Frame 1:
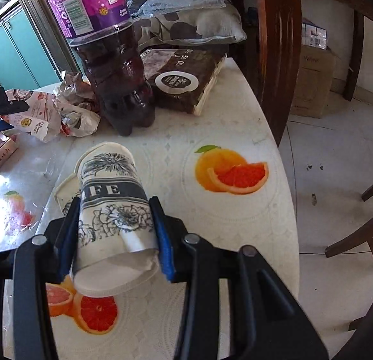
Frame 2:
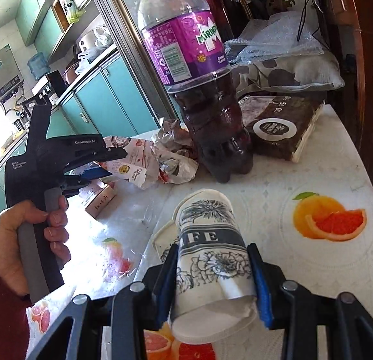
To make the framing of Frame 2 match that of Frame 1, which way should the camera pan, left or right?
right
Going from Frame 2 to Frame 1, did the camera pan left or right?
right
